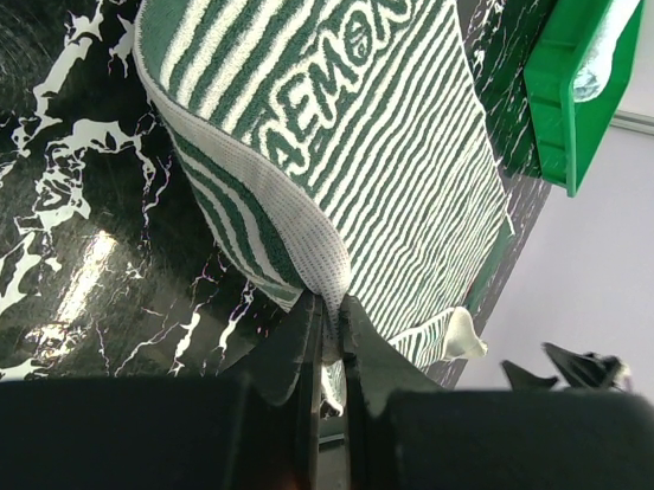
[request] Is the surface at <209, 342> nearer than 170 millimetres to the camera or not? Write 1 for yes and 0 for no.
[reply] 0
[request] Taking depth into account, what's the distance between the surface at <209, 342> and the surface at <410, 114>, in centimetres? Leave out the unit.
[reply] 23.4
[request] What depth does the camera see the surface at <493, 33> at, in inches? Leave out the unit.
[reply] 17.2
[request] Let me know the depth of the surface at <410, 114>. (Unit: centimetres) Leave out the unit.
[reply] 37.2
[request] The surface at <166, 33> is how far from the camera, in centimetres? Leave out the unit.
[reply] 19.0
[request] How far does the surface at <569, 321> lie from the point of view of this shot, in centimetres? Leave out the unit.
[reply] 90.2
